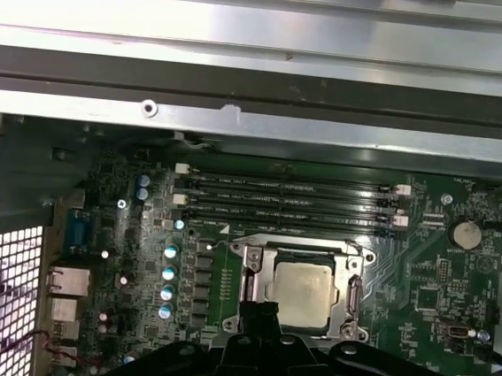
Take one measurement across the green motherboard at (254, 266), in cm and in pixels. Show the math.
True size ≈ 28.8 cm
Edges: (79, 265), (497, 269)
Size in the image = √((497 − 79)² + (269 − 265)²) = 418 px
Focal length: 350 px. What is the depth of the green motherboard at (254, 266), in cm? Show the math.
Distance = focal length × true size / size in the image = 350 × 28.8 / 418 = 24.1 cm
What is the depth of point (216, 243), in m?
0.24
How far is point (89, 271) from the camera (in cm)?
21.7
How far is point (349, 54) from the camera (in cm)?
27.6
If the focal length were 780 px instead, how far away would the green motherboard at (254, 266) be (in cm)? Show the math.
Distance = focal length × true size / size in the image = 780 × 28.8 / 418 = 53.7 cm
